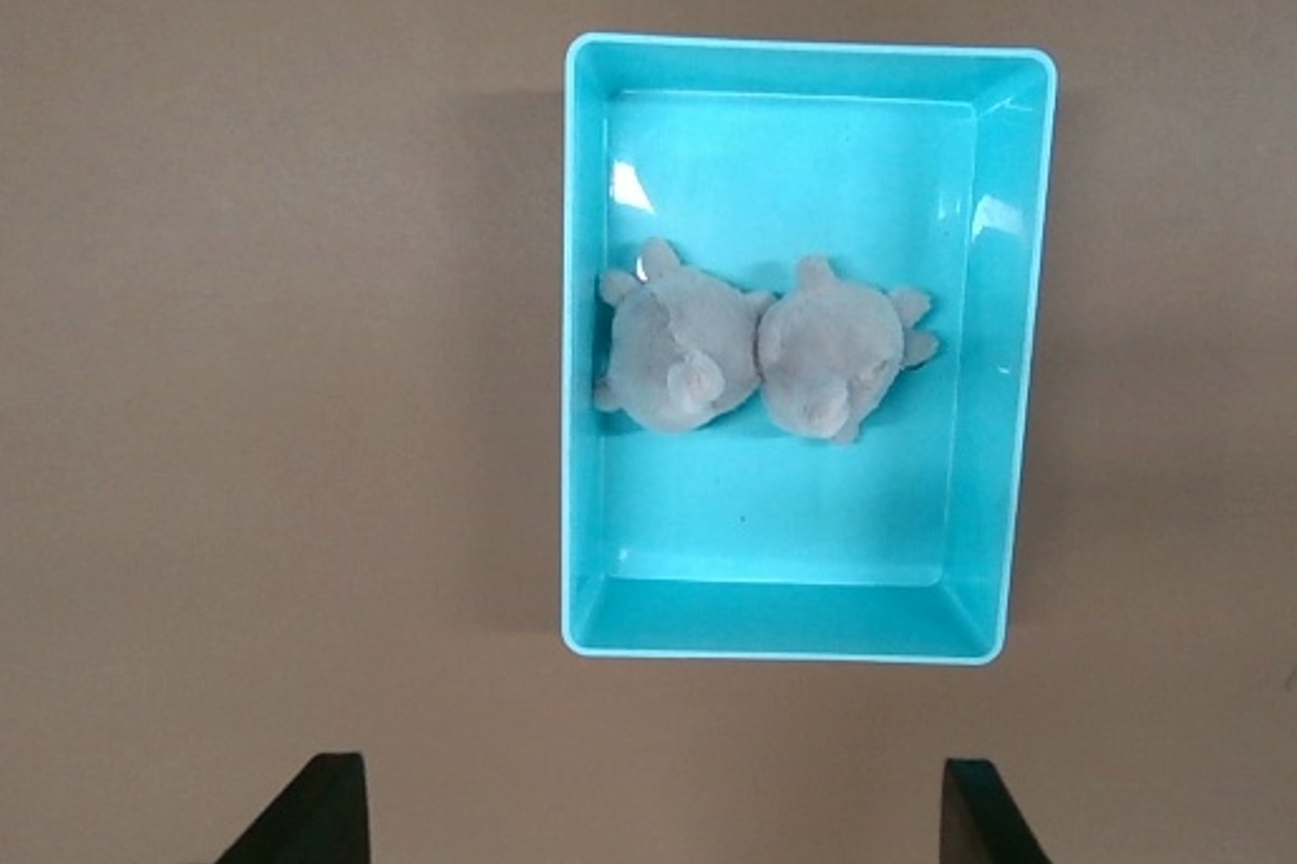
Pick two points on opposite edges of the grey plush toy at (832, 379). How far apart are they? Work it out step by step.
Real size ≈ 9.3 cm
Opposite edges: (812, 437), (866, 285)
Size in pixels = √((866 − 812)² + (437 − 285)²) = 161 px
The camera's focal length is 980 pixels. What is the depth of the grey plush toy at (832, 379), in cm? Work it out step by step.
Distance from the camera = focal length × real size / size in pixels = 980 × 9.3 / 161 = 56.6 cm
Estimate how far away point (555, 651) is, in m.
0.636
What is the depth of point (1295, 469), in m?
0.625
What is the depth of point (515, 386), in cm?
60.2
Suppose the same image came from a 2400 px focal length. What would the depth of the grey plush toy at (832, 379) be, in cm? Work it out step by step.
Distance from the camera = focal length × real size / size in pixels = 2400 × 9.3 / 161 = 138.6 cm
